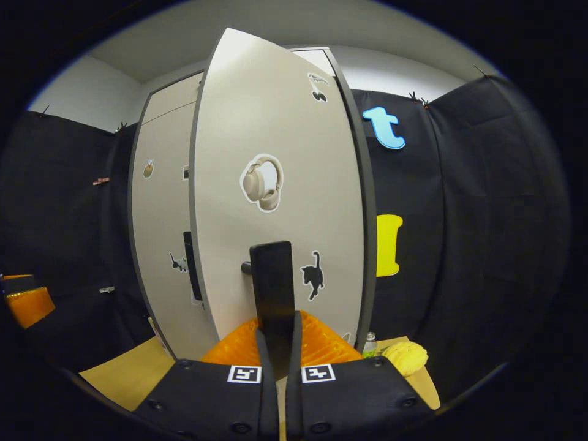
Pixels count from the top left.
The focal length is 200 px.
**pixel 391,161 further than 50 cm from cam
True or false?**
True.

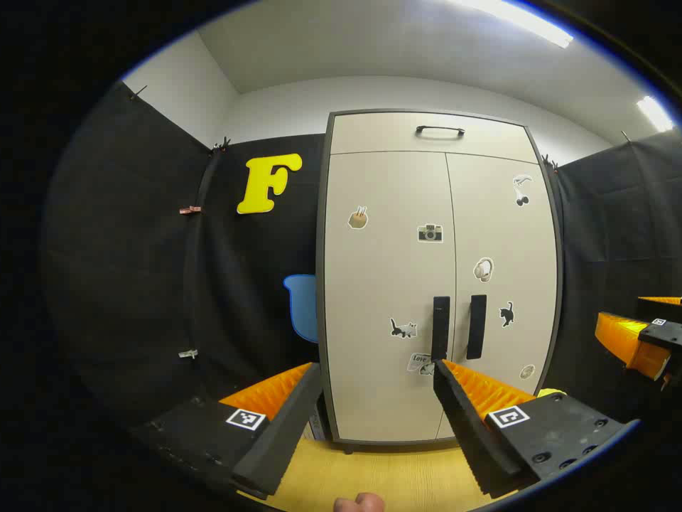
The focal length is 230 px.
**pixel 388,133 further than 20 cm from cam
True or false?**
True.

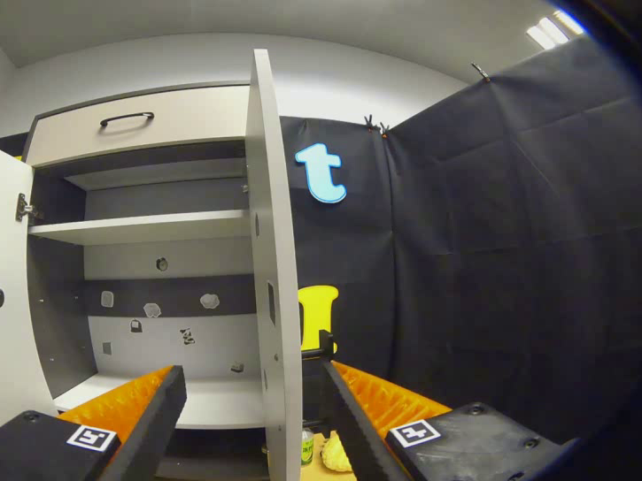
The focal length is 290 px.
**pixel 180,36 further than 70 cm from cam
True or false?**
True.

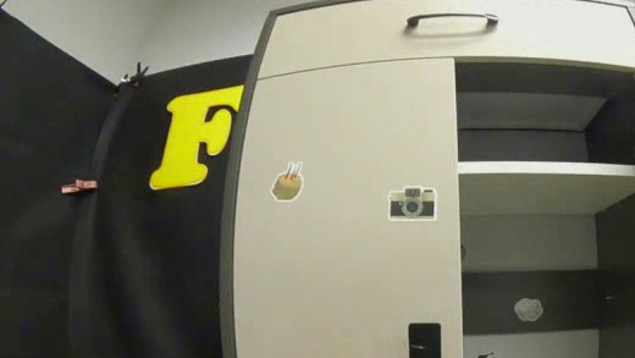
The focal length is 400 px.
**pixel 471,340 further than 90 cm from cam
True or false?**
False.

